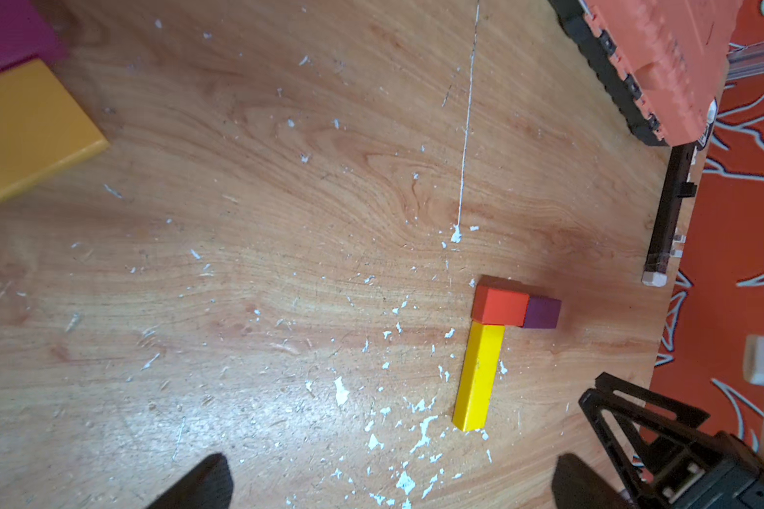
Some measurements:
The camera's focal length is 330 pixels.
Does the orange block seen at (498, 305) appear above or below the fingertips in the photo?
above
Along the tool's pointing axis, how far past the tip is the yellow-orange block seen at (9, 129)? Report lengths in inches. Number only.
2.4
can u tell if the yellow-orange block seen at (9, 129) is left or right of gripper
left
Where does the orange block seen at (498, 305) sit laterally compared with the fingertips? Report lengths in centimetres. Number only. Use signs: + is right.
9.4
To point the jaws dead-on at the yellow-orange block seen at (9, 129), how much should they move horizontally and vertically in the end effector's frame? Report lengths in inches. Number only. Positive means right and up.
[-5.1, 3.2]
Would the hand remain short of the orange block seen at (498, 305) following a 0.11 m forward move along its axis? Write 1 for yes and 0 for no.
1
